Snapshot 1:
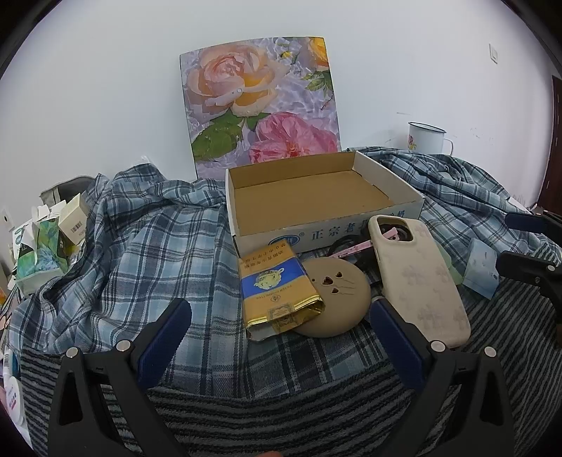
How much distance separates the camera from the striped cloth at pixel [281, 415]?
Its depth is about 9.8 cm.
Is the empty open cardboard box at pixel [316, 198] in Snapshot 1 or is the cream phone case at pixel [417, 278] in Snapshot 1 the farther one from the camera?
The farther one is the empty open cardboard box.
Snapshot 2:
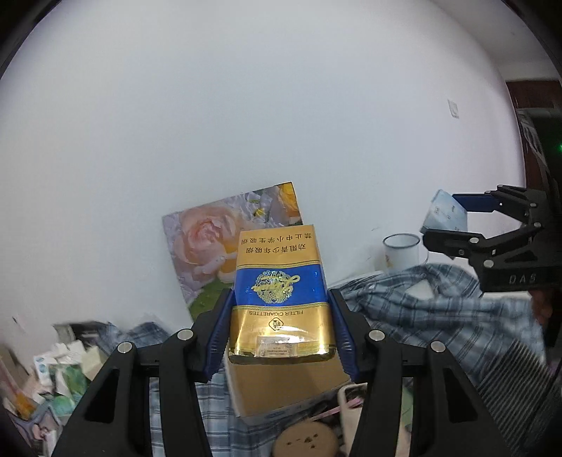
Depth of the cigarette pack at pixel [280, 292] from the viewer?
Looks like 10.9 cm.
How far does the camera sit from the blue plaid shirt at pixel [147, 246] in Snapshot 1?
It's 23.7 cm away.
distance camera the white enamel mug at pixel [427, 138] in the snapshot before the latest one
Roughly 38.6 cm.
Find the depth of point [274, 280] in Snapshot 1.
About 16.5 cm.
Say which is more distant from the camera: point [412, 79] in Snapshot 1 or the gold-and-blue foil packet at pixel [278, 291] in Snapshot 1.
Point [412, 79] in Snapshot 1 is deeper.
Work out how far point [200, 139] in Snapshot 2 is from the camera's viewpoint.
It's 41.8 cm away.
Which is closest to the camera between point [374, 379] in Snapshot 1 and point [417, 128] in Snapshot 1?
The nearer one is point [374, 379] in Snapshot 1.
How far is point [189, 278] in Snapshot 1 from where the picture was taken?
Approximately 21.6 cm.
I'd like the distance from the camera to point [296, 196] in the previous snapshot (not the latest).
Looks like 32.3 cm.
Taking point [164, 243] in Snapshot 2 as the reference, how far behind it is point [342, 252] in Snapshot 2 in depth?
14.6 cm more distance.
